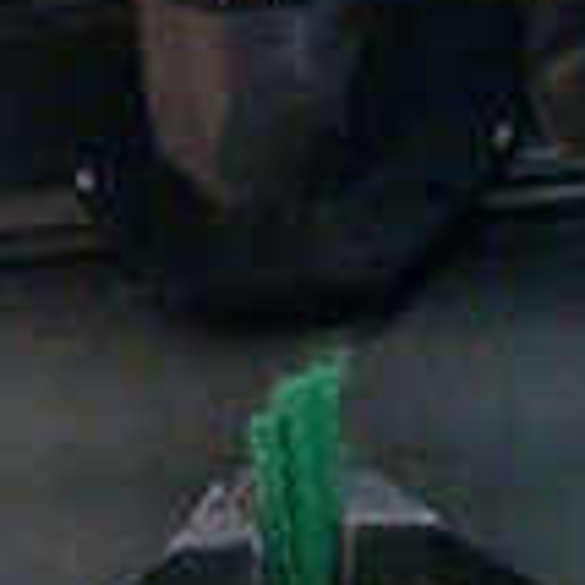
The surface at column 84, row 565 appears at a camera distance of 32.1 cm.
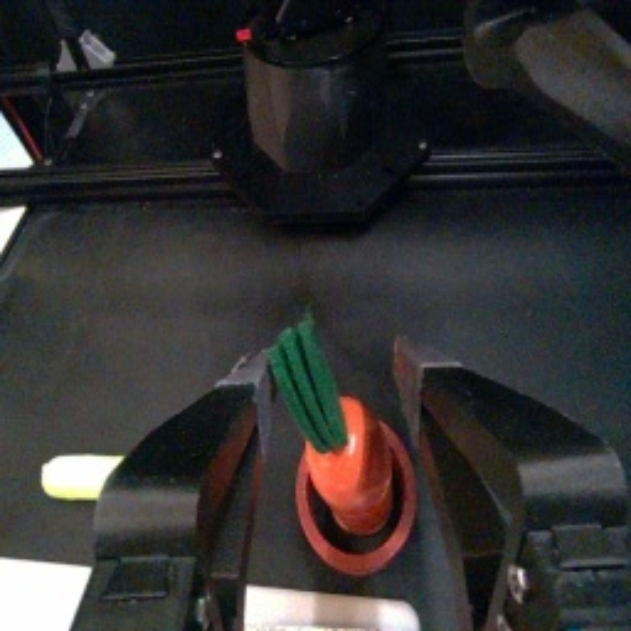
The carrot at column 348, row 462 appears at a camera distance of 16.2 cm.
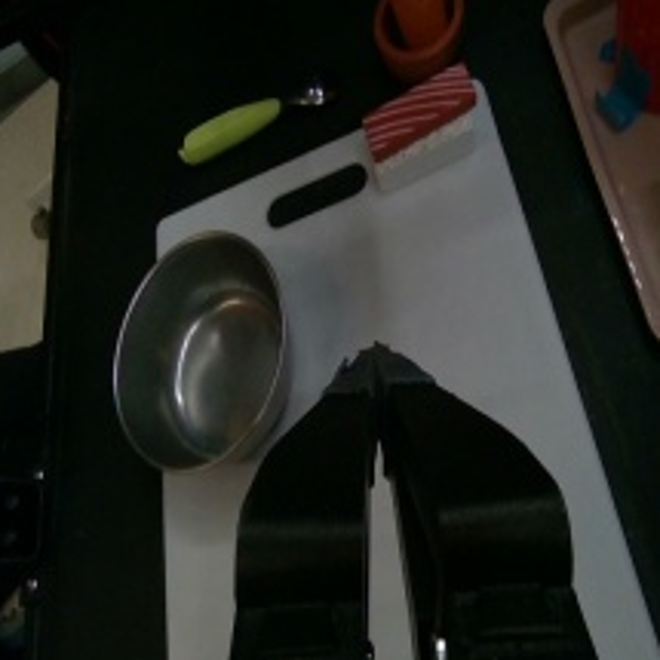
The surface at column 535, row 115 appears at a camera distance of 33.0 cm.
